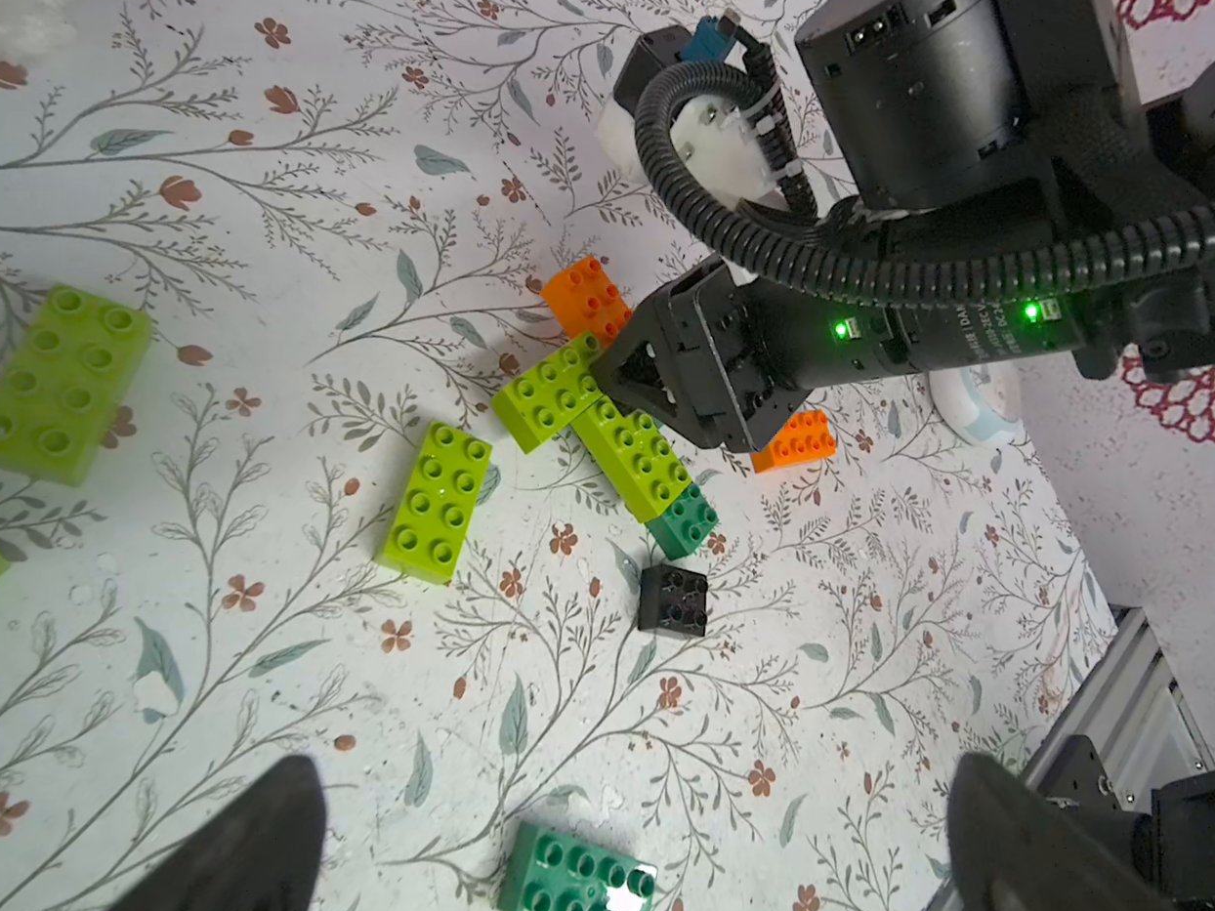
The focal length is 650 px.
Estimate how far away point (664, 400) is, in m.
0.308
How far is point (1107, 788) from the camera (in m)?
0.529
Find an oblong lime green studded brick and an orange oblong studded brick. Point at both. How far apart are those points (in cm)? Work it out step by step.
Oblong lime green studded brick: pixel (421, 550), depth ≈ 28.8 cm
Orange oblong studded brick: pixel (805, 443), depth ≈ 44.5 cm
Gap in the image plane ≈ 20.9 cm
Depth gap = 44.5 - 28.8 = 15.7 cm
Straight-line distance = √(gap in the image plane² + depth gap²) = √(20.9² + 15.7²) = 26.1 cm
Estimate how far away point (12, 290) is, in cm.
25.5
